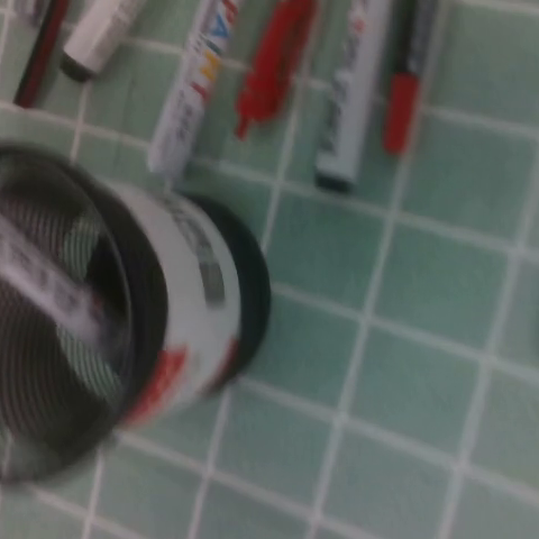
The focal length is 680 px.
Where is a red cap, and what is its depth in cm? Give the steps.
Location: (404, 84)
Opposite edges: (393, 153), (407, 73)
Apparent span = √((407 - 393)² + (153 - 73)²) = 81 px
Physical span ≈ 3.0 cm
Distance = focal length · physical span / apparent span = 680 · 3.0 / 81 = 25.2 cm
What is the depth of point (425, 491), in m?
0.26
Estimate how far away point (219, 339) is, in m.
0.24
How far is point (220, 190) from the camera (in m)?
0.29
